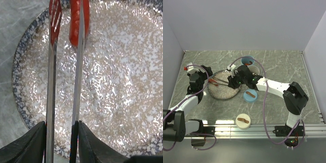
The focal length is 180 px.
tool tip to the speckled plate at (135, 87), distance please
About 15.3 centimeters straight-line.
